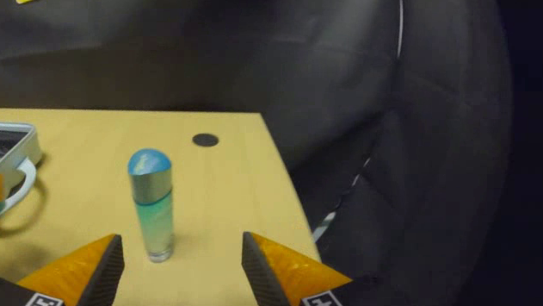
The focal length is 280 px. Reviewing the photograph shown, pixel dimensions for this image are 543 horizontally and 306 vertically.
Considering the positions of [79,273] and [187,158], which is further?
[187,158]

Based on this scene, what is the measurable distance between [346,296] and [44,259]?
36.8cm

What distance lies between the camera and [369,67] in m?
0.774

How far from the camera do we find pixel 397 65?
801mm

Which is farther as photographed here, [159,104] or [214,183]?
[159,104]

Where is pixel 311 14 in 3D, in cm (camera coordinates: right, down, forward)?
(12.9, -38.8, 64.4)

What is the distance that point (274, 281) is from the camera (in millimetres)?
103

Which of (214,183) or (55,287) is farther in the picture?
(214,183)

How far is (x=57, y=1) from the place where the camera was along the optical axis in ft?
1.513

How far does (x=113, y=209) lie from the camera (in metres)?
0.378

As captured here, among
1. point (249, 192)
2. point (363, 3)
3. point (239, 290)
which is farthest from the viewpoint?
point (363, 3)

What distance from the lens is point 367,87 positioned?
804mm

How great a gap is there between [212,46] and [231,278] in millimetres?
576

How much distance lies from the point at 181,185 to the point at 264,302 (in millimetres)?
382

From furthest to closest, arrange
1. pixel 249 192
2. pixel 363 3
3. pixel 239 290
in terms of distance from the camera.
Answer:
pixel 363 3
pixel 249 192
pixel 239 290

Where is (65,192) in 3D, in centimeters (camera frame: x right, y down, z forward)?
(-33.8, 8.3, 38.1)

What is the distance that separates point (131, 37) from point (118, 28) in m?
0.042

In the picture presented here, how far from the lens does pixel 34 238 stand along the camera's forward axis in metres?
0.277

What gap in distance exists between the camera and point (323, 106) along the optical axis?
80.0cm

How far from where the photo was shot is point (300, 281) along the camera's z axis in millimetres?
103

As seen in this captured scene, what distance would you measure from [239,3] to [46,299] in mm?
701

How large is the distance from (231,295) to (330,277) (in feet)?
0.777

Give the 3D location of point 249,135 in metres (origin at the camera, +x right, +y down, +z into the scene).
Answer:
(-0.050, -0.045, 0.643)
